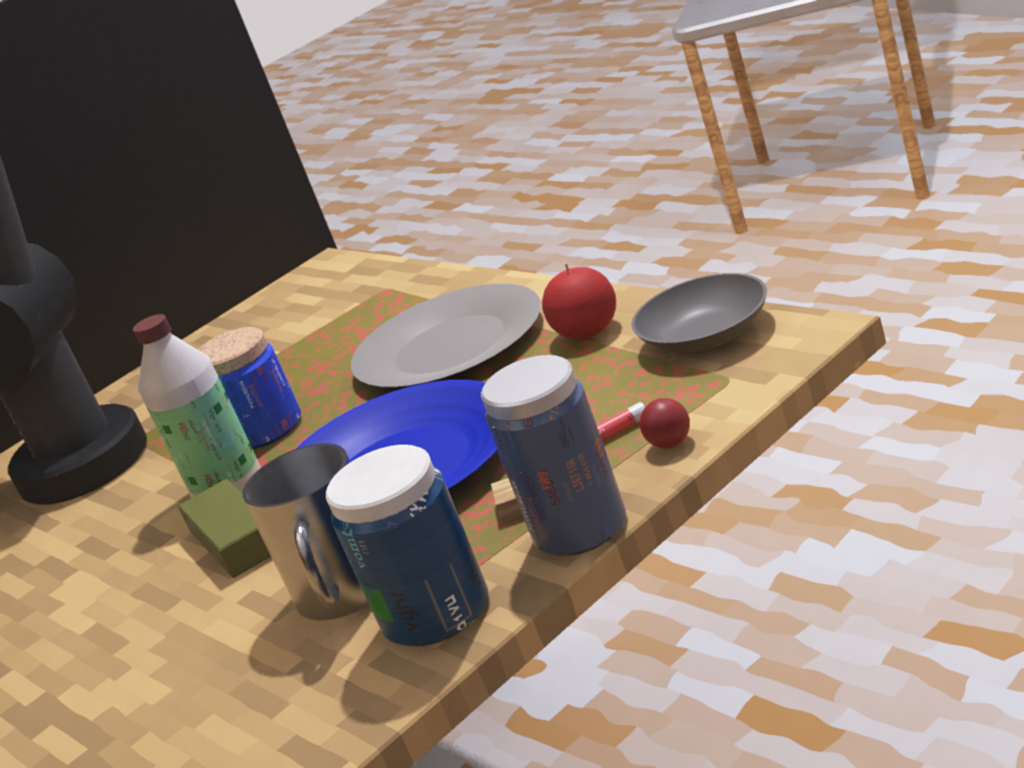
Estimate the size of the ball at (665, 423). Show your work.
Actual size ≈ 3.9 cm
Endpoints: (639, 423), (689, 423)
Apparent size = 689 − 639 = 50 px
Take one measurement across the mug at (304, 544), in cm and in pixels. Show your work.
Actual size ≈ 13.0 cm
Endpoints: (292, 450), (314, 619)
Apparent size = √((314 − 292)² + (619 − 450)²) = 170 px
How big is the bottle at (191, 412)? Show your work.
Actual size ≈ 15.9 cm
Endpoints: (146, 318), (223, 479)
Apparent size = √((223 − 146)² + (479 − 318)²) = 178 px
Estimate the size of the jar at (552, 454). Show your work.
Actual size ≈ 14.6 cm
Endpoints: (519, 361), (586, 551)
Apparent size = √((586 − 519)² + (551 − 361)²) = 201 px
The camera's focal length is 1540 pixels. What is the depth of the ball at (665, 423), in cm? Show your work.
Distance from the camera = focal length × actual size / apparent size = 1540 × 3.9 / 50 = 120.1 cm
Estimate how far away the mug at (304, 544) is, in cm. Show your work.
Distance from the camera = focal length × actual size / apparent size = 1540 × 13.0 / 170 = 117.8 cm
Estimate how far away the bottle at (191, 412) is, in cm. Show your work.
Distance from the camera = focal length × actual size / apparent size = 1540 × 15.9 / 178 = 137.6 cm
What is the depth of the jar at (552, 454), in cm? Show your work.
Distance from the camera = focal length × actual size / apparent size = 1540 × 14.6 / 201 = 111.9 cm
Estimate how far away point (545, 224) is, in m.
3.681
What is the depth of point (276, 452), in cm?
143.9
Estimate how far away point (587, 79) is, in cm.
462.1
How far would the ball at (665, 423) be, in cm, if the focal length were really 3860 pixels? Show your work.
Distance from the camera = focal length × actual size / apparent size = 3860 × 3.9 / 50 = 301.1 cm
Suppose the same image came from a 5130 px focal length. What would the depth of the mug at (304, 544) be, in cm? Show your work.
Distance from the camera = focal length × actual size / apparent size = 5130 × 13.0 / 170 = 392.3 cm
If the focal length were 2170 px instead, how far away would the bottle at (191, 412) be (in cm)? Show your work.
Distance from the camera = focal length × actual size / apparent size = 2170 × 15.9 / 178 = 193.8 cm
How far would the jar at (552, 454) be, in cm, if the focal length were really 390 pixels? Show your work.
Distance from the camera = focal length × actual size / apparent size = 390 × 14.6 / 201 = 28.3 cm
